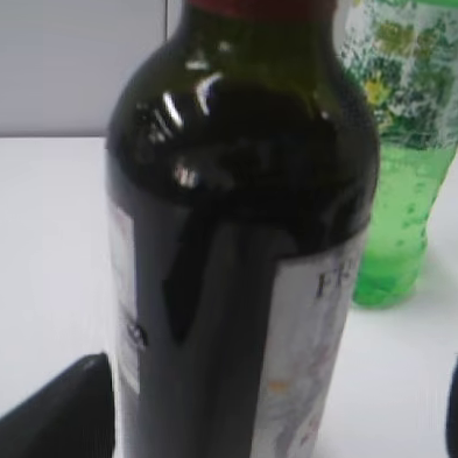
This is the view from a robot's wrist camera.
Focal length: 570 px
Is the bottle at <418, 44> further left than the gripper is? no
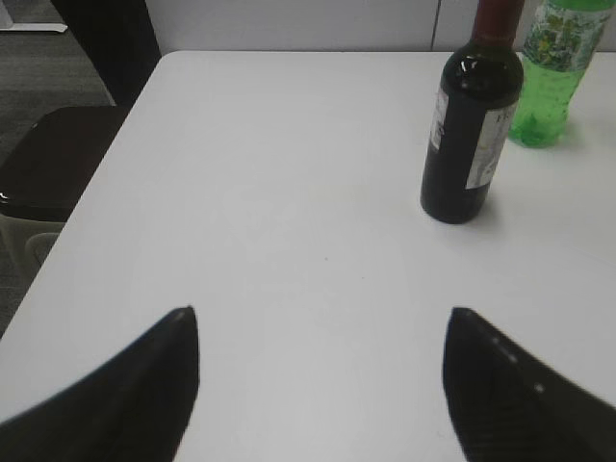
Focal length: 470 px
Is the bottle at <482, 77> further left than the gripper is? no
